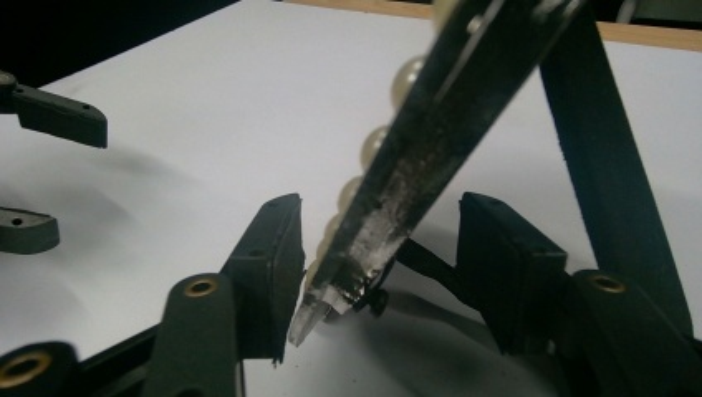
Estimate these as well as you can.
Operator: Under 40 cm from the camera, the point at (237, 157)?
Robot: Yep.
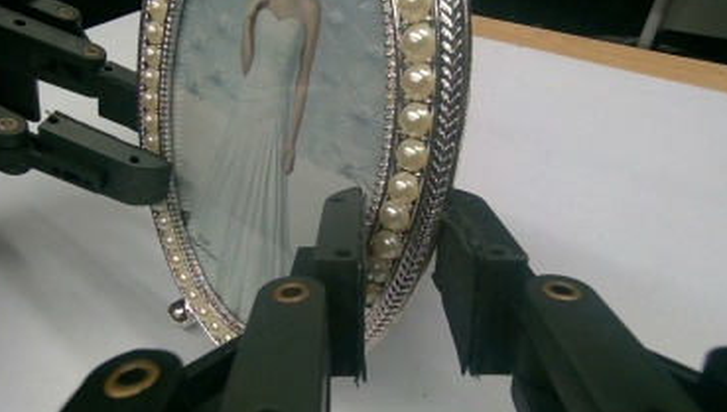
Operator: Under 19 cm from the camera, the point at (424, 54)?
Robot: Yep.
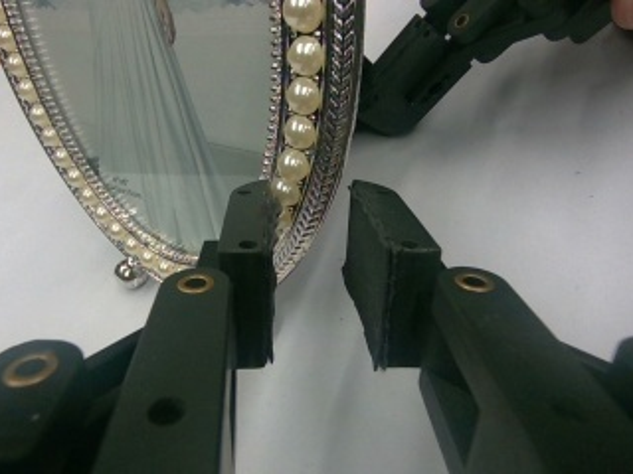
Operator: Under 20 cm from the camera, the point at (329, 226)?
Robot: Yep.
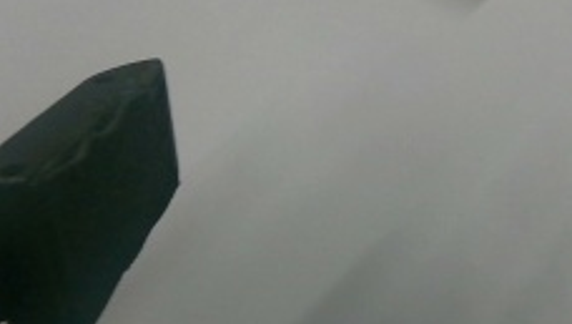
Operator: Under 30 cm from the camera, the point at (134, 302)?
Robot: Yep.
